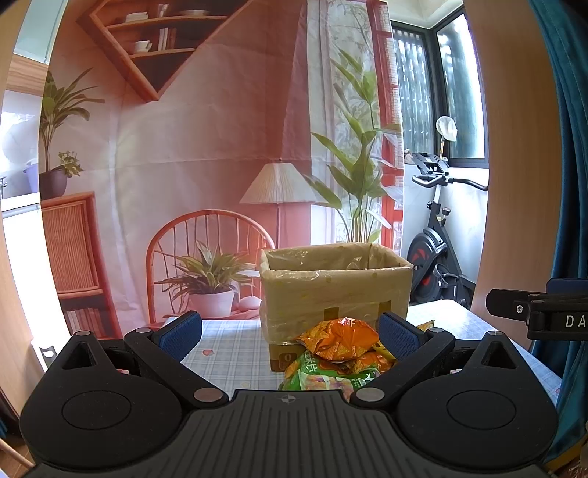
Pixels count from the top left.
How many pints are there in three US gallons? 24 US pints
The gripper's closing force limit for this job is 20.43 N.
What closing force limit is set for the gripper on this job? The gripper's closing force limit is 20.43 N.
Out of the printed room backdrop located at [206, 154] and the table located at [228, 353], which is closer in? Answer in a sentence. The table is closer.
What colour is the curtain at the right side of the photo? The curtain is dark teal.
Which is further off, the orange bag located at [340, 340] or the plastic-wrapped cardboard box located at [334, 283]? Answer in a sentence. I think the plastic-wrapped cardboard box.
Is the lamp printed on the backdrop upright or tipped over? Upright
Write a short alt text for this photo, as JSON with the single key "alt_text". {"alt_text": "A black robot gripper facing a table with a box and shiny packets, in front of a backdrop printed with plants and furniture."}
